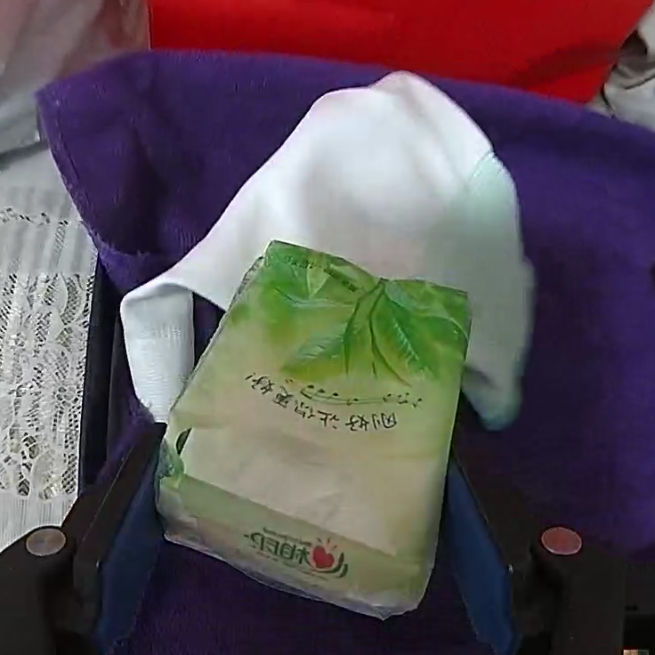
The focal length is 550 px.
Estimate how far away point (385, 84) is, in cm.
17.7
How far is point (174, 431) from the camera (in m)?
0.099
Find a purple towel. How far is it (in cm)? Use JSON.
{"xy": [619, 450], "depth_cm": 17.8}
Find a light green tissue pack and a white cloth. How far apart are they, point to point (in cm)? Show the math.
Light green tissue pack: pixel (312, 418), depth ≈ 10.4 cm
White cloth: pixel (387, 177), depth ≈ 16.3 cm
Gap in the image plane ≈ 6.5 cm
Depth gap = 16.3 − 10.4 = 5.9 cm
Straight-line distance = √(gap in the image plane² + depth gap²) = √(6.5² + 5.9²) = 8.8 cm
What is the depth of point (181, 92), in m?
0.184
